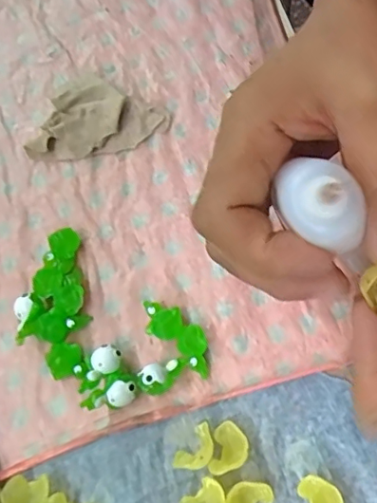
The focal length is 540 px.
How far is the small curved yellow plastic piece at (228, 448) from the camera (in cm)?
25.6
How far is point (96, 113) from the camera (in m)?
0.321
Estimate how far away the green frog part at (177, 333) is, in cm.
28.0
